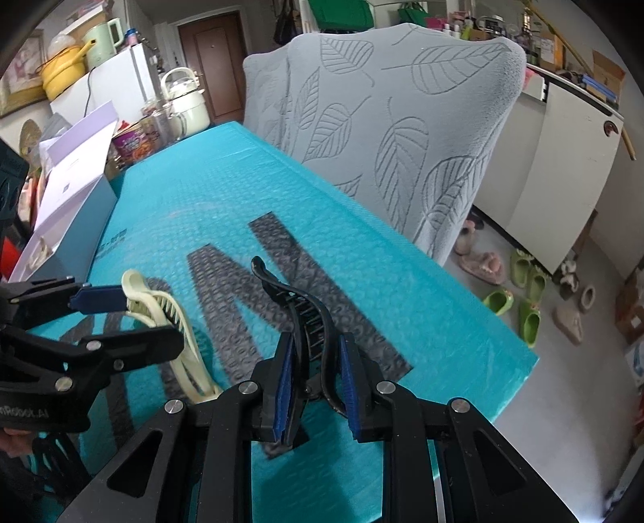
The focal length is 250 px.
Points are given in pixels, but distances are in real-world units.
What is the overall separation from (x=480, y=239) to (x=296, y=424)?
4.678 ft

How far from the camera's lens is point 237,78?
8.921ft

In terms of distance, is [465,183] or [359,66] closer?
[465,183]

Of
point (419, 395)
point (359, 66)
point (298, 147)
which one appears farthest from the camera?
point (298, 147)

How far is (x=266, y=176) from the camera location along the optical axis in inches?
9.92

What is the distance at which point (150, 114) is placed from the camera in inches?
15.52

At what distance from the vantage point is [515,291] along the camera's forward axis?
0.941 m

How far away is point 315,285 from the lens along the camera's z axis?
0.504 feet

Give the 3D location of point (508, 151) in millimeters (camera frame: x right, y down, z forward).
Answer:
(945, -607, 836)

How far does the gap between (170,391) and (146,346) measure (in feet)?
0.158

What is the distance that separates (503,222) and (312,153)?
4.132ft

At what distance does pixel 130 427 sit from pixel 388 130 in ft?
1.313

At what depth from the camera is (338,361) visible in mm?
108

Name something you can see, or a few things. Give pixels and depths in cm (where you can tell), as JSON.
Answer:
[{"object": "black hair clip", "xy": [300, 310], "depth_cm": 13.4}, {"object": "grey leaf cover", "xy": [395, 121], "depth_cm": 26.7}, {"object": "white kettle", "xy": [183, 105], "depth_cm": 40.9}, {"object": "pale blue box", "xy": [77, 225]}]

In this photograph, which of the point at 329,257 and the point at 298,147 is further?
the point at 298,147

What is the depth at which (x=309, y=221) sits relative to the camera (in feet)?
0.634

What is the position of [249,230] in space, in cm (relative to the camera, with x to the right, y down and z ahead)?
(-5.7, -3.7, 20.2)

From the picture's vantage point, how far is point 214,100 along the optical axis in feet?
9.279
